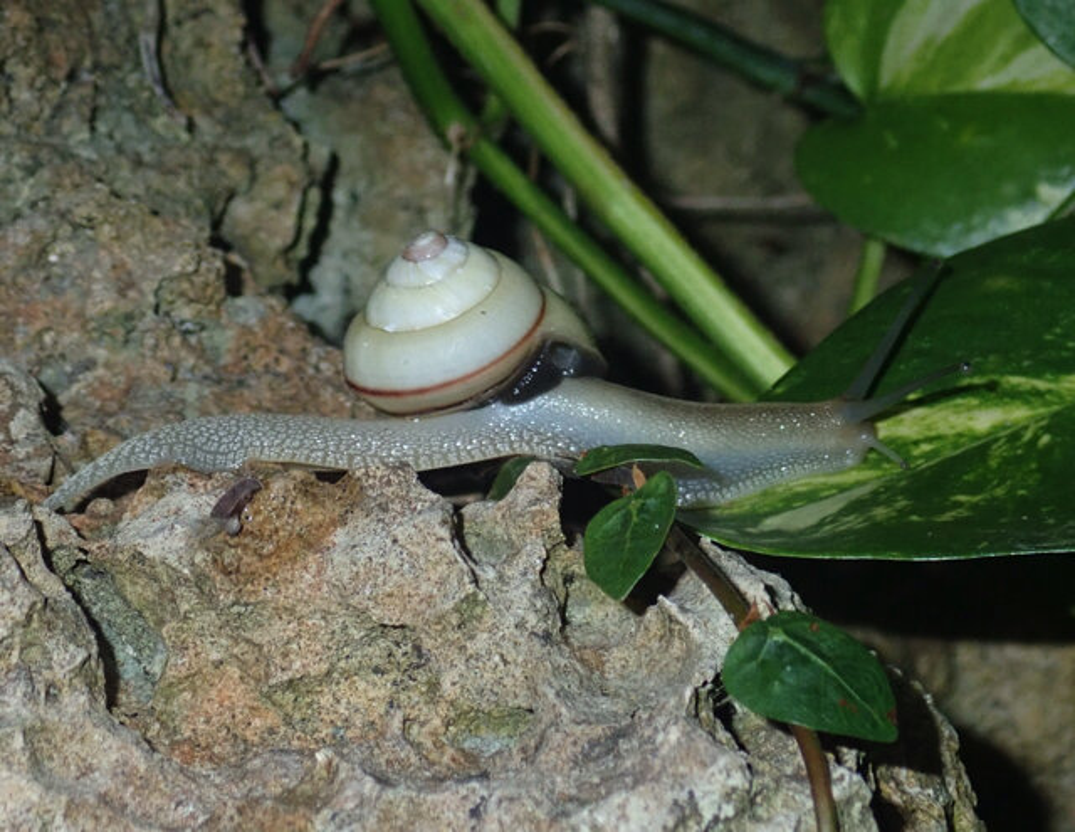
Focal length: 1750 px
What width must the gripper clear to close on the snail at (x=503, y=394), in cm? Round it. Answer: Close to 2 cm.
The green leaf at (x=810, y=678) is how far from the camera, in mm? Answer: 126 mm or so.
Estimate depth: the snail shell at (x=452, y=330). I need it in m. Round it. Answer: Approximately 0.17 m.
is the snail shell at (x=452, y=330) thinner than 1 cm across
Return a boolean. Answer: false
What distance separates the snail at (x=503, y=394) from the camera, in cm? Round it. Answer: I'd say 17 cm.
